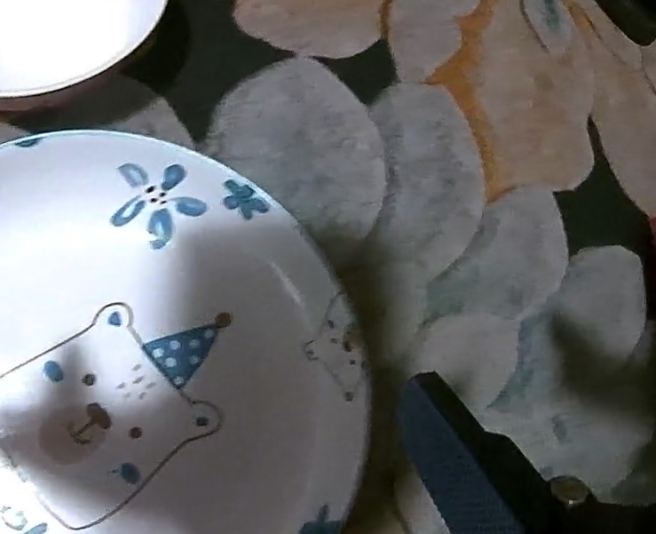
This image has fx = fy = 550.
direct distance the bear plate at (91, 392)–the spot at pixel (297, 55): 17.7 cm
distance from the spot at pixel (258, 444) to the spot at pixel (573, 84): 28.3 cm
the bear plate at (91, 392) range from camera: 17.8 cm
